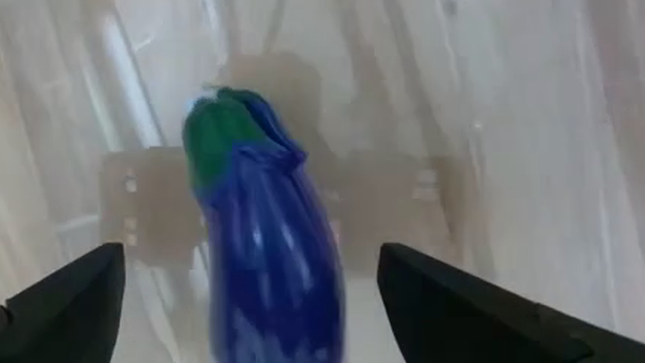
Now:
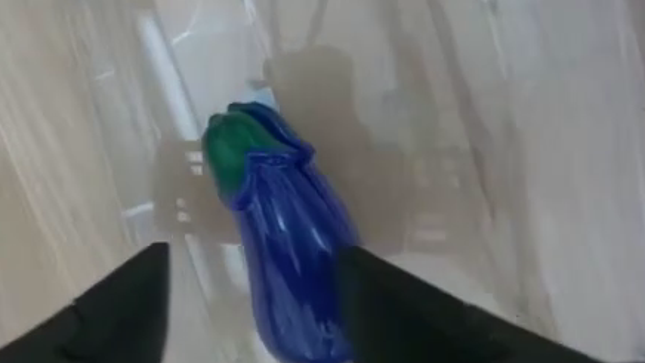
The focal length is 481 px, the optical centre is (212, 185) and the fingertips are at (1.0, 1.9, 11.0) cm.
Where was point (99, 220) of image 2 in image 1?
[31, 235]
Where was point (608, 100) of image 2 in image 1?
[567, 110]
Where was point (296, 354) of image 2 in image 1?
out of view
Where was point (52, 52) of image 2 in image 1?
out of view
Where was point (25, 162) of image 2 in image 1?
out of view
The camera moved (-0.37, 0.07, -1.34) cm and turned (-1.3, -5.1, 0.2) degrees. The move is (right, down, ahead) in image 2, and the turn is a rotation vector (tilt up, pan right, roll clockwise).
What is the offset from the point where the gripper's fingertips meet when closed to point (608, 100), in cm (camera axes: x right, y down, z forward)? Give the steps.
In image 1: (567, 110)
Lens distortion: small
Corrected for the turn = (567, 110) rotated by (1.3, 5.1, -0.2) degrees = (639, 91)
Parallax in x = 639 - 608 = 31 px
Pixels from centre = 639 - 212 = 427 px
Depth = (focal length · move right - pixels from centre · move ahead) / parallax = (481 · (-0.37) - 427 · (-1.34)) / 31 = (-177.97 - (-572.18)) / 31 = 394.21 / 31 = 12.7 cm
Right of the camera ≈ 10.6 cm
Down from the camera ≈ -2.3 cm
Offset = (right, down, depth) - fingertips = (10.6, -2.3, 12.7) - (1.0, 1.9, 11.0) = (9.6, -4.2, 1.7) cm
Is that point where the fingertips would close? no
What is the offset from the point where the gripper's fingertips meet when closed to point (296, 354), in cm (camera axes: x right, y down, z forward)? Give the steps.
In image 1: out of view, so can't triangulate
Depth ≈ 12.4 cm
Right of the camera = (x - centre x) · depth / focal length = (296 - 212) · 12.4 / 481 = 2.2 cm
Down from the camera = (y - centre y) · depth / focal length = (354 - 185) · 12.4 / 481 = 4.4 cm
Offset = (right, down, depth) - fingertips = (2.2, 4.4, 12.4) - (1.0, 1.9, 11.0) = (1.2, 2.5, 1.4) cm
Is that point where the fingertips would close? no
